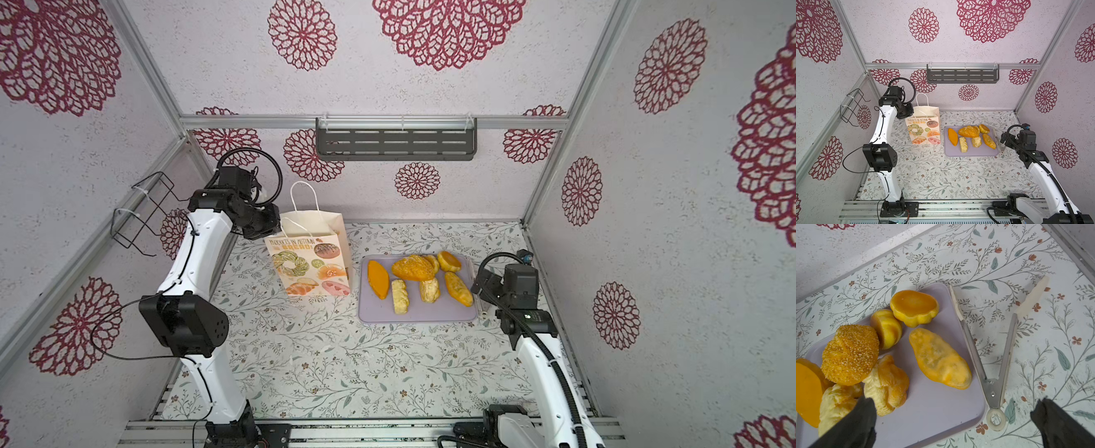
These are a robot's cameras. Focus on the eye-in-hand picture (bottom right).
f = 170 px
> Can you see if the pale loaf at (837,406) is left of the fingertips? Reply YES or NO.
YES.
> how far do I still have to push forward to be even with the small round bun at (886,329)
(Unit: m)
0.19 m.
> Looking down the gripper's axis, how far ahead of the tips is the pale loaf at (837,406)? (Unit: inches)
5 in.
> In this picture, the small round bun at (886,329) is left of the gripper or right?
Left.
